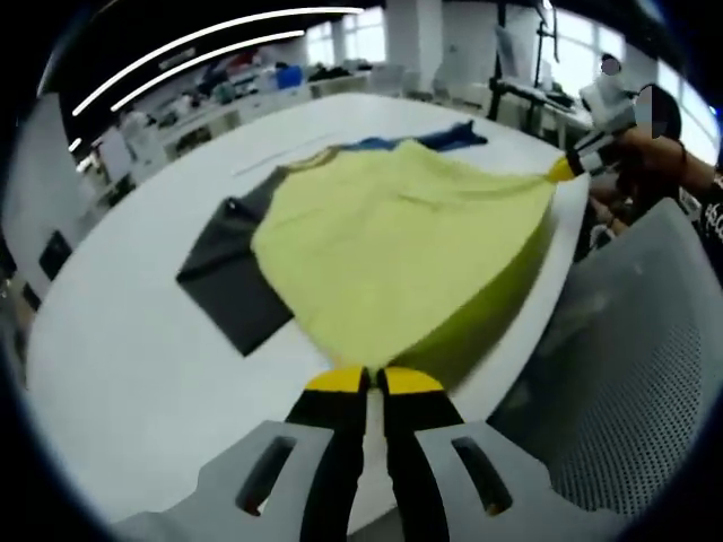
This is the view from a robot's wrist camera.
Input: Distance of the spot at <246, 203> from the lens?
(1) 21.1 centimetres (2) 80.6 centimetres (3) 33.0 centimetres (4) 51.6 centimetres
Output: (3) 33.0 centimetres
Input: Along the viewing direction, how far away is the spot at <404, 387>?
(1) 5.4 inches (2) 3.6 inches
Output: (2) 3.6 inches
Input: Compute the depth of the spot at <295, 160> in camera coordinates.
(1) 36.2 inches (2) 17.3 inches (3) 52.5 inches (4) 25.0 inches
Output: (2) 17.3 inches
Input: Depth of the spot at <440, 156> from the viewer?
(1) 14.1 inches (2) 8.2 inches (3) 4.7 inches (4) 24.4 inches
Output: (1) 14.1 inches
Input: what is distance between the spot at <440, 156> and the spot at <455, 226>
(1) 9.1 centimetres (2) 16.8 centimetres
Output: (2) 16.8 centimetres
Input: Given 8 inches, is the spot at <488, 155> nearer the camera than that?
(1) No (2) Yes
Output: (1) No
